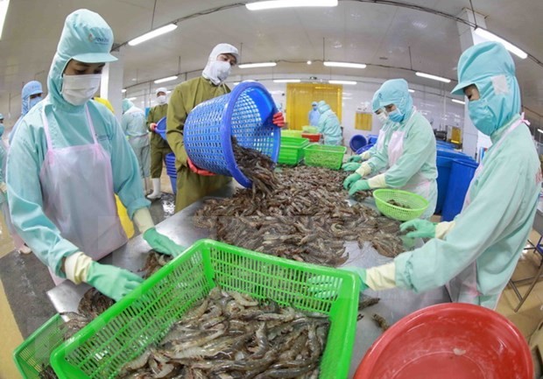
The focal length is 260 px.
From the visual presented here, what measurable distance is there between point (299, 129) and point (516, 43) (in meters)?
11.6

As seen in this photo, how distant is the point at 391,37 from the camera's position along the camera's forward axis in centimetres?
787

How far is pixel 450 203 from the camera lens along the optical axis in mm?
5902

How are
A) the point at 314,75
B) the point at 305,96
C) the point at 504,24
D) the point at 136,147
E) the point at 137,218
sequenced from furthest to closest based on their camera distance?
the point at 305,96, the point at 314,75, the point at 136,147, the point at 504,24, the point at 137,218

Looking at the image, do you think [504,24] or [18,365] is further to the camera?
[504,24]

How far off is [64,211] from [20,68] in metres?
1.11

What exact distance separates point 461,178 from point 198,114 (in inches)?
222

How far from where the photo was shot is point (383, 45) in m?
8.49

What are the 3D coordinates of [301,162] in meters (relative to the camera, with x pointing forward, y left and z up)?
(5.22, -0.61, 0.55)

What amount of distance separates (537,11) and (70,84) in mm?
6368

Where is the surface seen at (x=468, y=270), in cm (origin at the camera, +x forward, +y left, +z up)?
(160, -122, -50)

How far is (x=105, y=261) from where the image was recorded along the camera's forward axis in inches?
71.7

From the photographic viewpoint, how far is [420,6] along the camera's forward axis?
6.18m

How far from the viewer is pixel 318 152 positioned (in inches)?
199

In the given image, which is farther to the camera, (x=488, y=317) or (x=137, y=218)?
(x=137, y=218)

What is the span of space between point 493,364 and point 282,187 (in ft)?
8.32

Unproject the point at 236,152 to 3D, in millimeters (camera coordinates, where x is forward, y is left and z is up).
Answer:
(2777, 371, 394)

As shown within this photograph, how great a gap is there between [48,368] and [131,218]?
40.4 inches

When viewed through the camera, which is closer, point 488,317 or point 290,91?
point 488,317

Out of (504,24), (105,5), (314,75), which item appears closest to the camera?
(105,5)

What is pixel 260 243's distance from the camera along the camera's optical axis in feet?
6.75

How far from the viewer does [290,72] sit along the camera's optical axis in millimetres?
10211

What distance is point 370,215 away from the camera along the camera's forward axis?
271 cm
